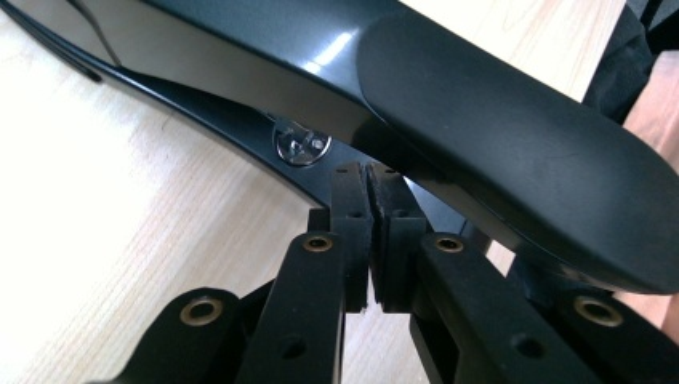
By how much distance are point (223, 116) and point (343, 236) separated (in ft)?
0.301

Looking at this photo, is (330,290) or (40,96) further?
(40,96)

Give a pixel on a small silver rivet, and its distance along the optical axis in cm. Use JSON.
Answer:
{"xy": [300, 146], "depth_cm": 15.5}

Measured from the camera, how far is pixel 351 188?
99 millimetres

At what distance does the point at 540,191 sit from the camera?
7.8 cm

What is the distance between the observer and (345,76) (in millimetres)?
75

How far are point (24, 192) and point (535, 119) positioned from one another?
0.179m

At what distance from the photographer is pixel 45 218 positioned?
0.443 ft

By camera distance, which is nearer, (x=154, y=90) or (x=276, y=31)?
(x=276, y=31)

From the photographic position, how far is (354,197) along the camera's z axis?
0.093 metres

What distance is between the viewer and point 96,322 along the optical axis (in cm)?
13.4

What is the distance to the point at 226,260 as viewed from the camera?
15.0 centimetres

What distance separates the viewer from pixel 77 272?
135 millimetres

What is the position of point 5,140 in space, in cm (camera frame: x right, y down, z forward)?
(-13.1, -2.1, 13.5)

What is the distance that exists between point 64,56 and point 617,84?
32.6 centimetres

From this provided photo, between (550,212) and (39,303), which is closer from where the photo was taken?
(550,212)

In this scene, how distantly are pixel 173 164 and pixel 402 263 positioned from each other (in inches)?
4.45

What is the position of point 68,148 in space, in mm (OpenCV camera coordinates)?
(-110, -18, 140)
